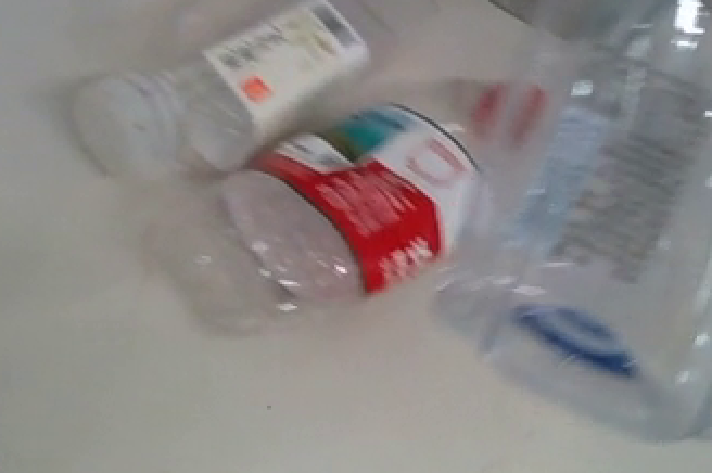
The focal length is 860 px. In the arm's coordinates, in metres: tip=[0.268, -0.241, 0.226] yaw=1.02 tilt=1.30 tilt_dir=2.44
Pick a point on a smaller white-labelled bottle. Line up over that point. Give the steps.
Smaller white-labelled bottle: at (244, 79)
Where the gripper would land: below the image
Gap right in the image ≈ 0.011 m
Gap up in the image ≈ 0.225 m
Image right, in the arm's axes = (cos(yaw), sin(yaw)) = (cos(1.02), sin(1.02)) = (0.523, 0.852)
Image up, in the arm's axes = (-sin(yaw), cos(yaw)) = (-0.852, 0.523)
Move = gap right * image right + gap up * image up = 0.011 * (0.523, 0.852) + 0.225 * (-0.852, 0.523) = (-0.186, 0.127) m
New position = tip + move = (0.268, -0.241) + (-0.186, 0.127) = (0.082, -0.114) m
Length of the move = sqrt((-0.186)^2 + 0.127^2) = 0.225 m
Already lined up (within 0.02 m)? 0.225 >= 0.02, so no
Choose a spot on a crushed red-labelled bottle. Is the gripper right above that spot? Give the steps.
Crushed red-labelled bottle: at (341, 209)
Where the gripper would land: below the image
Gap right in the image ≈ 0.056 m
Gap up in the image ≈ 0.168 m
Image right, in the arm's axes = (cos(yaw), sin(yaw)) = (cos(1.02), sin(1.02)) = (0.523, 0.852)
Image up, in the arm's axes = (-sin(yaw), cos(yaw)) = (-0.852, 0.523)
Move = gap right * image right + gap up * image up = 0.056 * (0.523, 0.852) + 0.168 * (-0.852, 0.523) = (-0.114, 0.136) m
New position = tip + move = (0.268, -0.241) + (-0.114, 0.136) = (0.154, -0.105) m
Length of the move = sqrt((-0.114)^2 + 0.136^2) = 0.177 m
Lined up (within 0.02 m)? 0.177 >= 0.02, so no
